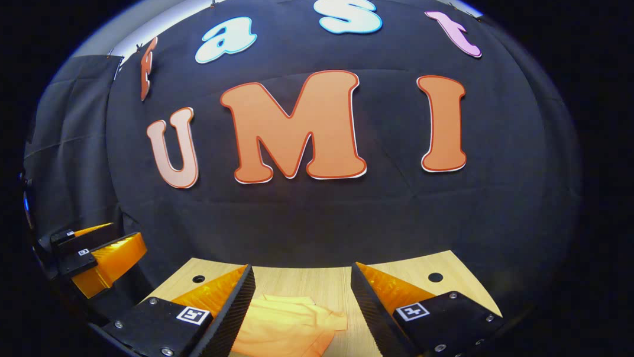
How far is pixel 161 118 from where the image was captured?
1.498ft

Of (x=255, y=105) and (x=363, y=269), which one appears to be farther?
(x=255, y=105)

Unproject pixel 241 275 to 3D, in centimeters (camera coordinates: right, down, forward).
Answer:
(-5.6, 8.2, 11.7)

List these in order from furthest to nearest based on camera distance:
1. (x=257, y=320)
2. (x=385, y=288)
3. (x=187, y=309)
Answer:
(x=257, y=320)
(x=385, y=288)
(x=187, y=309)

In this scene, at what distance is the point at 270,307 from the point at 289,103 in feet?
2.105

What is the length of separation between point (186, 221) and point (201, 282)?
27.9 centimetres

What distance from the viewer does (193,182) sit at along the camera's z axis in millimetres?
516

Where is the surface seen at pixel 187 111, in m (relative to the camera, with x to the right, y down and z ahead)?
(-0.390, -0.244, 0.448)

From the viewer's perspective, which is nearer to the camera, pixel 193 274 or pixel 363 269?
pixel 363 269

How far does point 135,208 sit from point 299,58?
88.5 cm

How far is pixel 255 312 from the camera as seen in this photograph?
1.273 feet

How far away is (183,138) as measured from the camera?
0.472 meters

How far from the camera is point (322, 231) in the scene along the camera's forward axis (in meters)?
0.551

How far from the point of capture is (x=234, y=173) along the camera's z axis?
0.496 meters

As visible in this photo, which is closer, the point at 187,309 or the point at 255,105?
the point at 187,309

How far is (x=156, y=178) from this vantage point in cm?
52.2

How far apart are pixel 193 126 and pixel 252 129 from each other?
0.678 feet

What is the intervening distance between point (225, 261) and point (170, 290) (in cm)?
29.0

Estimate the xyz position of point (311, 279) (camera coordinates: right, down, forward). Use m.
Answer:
(-0.011, 0.392, 0.571)

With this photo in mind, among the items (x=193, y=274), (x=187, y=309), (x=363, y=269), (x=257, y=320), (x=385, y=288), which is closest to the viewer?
(x=187, y=309)

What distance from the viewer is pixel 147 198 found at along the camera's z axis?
0.552 meters

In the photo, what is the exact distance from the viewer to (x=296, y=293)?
49.7 centimetres

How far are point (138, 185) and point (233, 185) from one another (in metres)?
0.507
